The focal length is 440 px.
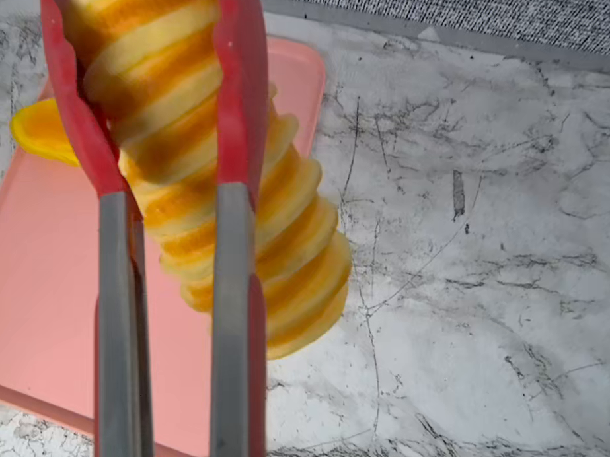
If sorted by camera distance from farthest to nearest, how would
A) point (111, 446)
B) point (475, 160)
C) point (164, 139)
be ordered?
1. point (475, 160)
2. point (164, 139)
3. point (111, 446)

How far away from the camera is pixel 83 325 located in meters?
0.342

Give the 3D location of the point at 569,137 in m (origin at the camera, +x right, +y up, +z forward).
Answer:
(0.226, 0.074, 0.487)

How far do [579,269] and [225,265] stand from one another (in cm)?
43.0

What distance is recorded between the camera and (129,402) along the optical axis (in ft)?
0.239

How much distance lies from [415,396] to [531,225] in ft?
0.580

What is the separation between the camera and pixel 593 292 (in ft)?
1.445

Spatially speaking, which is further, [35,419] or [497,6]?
[497,6]

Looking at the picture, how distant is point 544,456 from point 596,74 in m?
0.332

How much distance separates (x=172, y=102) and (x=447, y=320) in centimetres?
34.8

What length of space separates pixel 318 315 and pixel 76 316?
0.274 meters

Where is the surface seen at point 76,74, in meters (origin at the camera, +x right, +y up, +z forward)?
(-0.051, 0.033, 0.093)

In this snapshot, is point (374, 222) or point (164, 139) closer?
point (164, 139)

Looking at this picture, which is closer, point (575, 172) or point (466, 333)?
point (466, 333)

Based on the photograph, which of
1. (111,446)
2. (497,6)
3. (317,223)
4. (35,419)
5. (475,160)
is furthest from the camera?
(497,6)

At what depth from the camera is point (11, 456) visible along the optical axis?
11.85 inches

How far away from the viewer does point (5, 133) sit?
0.389 metres

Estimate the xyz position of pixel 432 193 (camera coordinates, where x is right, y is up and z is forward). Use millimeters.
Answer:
(106, 28, 446)

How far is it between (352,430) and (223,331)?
31.6 cm

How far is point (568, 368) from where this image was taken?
41.5 cm

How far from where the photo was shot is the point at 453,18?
52.6 cm

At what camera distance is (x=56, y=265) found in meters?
0.353

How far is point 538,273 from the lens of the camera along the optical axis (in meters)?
0.438
